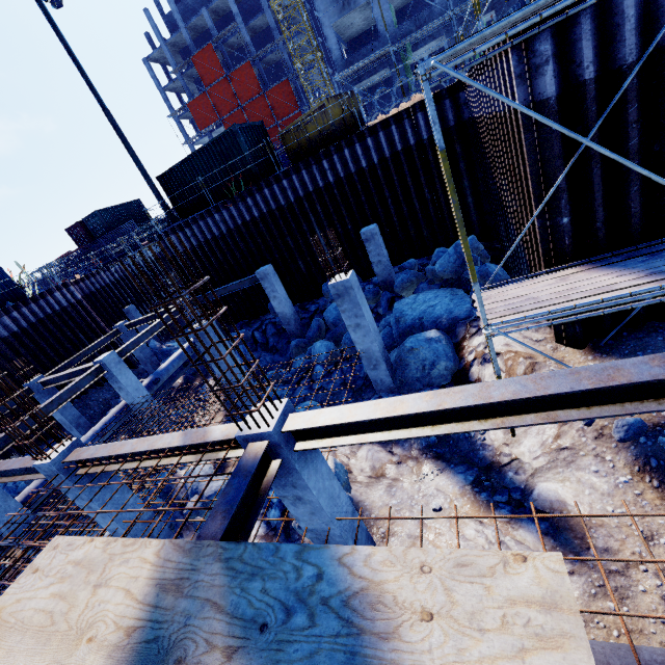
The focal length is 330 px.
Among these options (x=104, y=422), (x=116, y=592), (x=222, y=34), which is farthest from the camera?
(x=222, y=34)

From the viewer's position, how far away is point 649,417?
5.43 metres

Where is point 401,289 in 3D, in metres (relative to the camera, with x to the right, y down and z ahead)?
(2.55, -1.59, 12.29)

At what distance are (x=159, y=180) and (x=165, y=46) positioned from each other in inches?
1839

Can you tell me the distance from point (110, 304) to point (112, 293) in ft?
3.75

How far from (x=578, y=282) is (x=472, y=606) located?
5729 mm

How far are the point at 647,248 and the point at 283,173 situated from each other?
12.9 meters

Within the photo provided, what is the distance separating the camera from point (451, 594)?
208cm

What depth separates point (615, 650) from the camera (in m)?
3.43

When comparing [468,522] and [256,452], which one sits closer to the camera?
[256,452]

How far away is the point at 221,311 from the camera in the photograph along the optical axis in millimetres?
3883

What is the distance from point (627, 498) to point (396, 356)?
5.82m

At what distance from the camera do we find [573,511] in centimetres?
514

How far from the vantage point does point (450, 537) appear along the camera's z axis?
5719 mm

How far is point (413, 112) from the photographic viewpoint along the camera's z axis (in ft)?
40.7

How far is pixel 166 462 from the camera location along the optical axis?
17.9ft

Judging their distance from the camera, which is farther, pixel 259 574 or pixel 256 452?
pixel 256 452

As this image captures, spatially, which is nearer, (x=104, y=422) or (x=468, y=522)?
(x=468, y=522)

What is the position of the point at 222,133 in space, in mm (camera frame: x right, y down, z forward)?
(-5035, -9140, 15273)

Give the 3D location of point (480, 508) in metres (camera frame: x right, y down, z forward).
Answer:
(2.70, 3.21, 6.06)

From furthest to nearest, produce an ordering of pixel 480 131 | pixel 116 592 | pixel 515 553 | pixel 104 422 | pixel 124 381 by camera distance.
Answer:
pixel 104 422 → pixel 124 381 → pixel 480 131 → pixel 116 592 → pixel 515 553

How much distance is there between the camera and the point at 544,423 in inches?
129

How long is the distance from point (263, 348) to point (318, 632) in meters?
15.5
